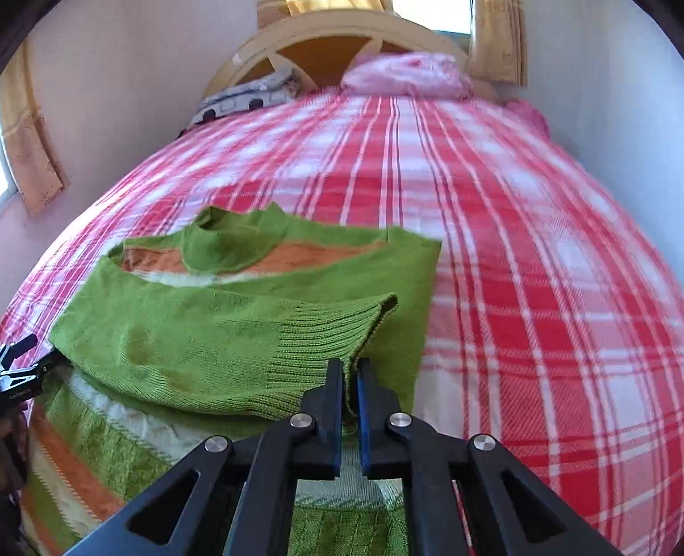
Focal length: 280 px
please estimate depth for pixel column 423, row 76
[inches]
33.8 in or so.
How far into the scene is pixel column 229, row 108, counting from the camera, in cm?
Close to 111.9 cm.
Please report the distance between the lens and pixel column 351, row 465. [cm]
11.4 cm from the camera.
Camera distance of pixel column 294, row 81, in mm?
About 1222 mm from the camera.
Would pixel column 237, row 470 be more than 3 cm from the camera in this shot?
Yes.
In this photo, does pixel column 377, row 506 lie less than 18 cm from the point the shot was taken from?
Yes.
